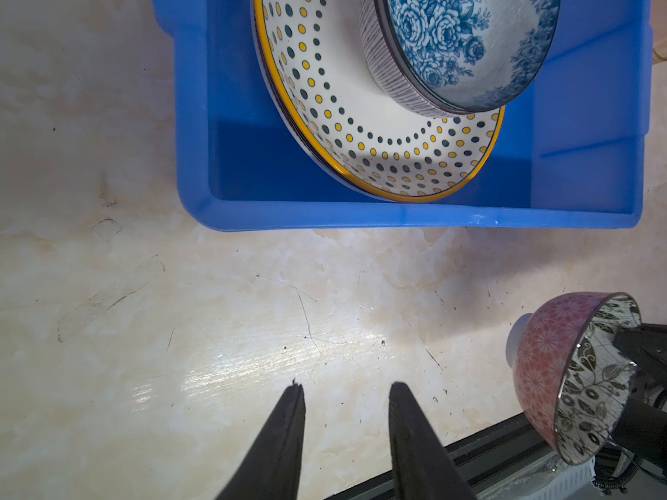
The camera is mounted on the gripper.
Where along the depth axis is the spot at pixel 283,312, counting from the camera (millimeters)? Number only.
Answer: 238
Depth comparison between the spot at pixel 432,231 and the spot at pixel 661,434: which is farther?
Answer: spot at pixel 661,434
How far do you reckon the spot at pixel 267,50 is from the spot at pixel 608,68 (millimeters)? Number only.
Answer: 315
Let me know the depth of the spot at pixel 588,231. Give it in millimeters. Number only.
Answer: 385
Determine whether the spot at pixel 267,50 or the spot at pixel 547,270 is closer to the camera.
Answer: spot at pixel 267,50
What is the depth value of the spot at pixel 608,68 (millimeters)? Number only.
Answer: 257
